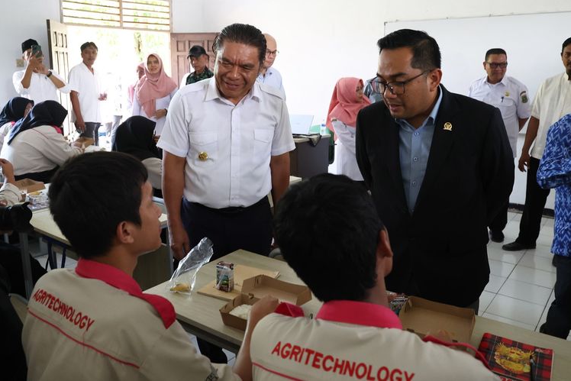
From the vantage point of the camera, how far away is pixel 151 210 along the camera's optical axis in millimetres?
1228

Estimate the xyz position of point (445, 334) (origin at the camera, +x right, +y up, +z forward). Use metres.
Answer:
(0.37, -0.33, 1.13)

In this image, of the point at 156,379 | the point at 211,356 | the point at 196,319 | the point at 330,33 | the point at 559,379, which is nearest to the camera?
the point at 156,379

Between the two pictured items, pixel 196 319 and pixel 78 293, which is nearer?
pixel 78 293

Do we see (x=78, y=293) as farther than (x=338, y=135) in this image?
No

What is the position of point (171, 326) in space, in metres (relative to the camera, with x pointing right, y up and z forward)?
(-0.25, -0.30, 1.06)

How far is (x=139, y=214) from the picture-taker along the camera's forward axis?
3.87 ft

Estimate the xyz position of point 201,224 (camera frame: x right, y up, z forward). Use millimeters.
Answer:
(-380, -155, 2178)

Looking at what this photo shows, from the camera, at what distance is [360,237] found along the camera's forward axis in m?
0.92

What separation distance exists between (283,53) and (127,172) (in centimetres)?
684

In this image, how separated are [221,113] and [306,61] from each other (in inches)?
218

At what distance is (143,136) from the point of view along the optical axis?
11.4 ft

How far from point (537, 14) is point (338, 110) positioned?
8.28 feet

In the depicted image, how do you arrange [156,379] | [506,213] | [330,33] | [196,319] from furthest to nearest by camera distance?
[330,33], [506,213], [196,319], [156,379]

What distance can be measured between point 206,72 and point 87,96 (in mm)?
2268

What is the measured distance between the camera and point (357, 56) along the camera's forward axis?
22.3ft

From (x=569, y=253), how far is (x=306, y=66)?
587 cm

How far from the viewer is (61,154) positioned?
3771mm

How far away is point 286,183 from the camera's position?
7.77 ft

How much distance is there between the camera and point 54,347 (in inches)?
41.6

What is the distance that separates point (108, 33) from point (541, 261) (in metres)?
8.36

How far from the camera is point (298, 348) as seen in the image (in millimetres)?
882
